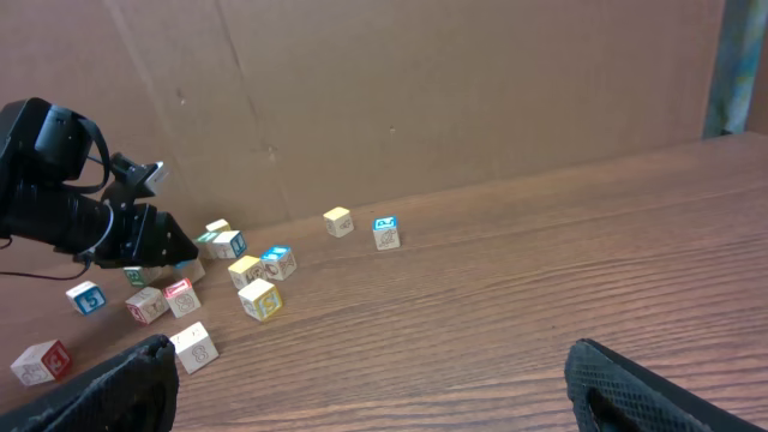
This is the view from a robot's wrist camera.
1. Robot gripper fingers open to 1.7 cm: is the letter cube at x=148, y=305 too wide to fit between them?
Yes.
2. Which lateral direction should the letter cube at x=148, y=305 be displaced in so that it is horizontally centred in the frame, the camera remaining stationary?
Right.
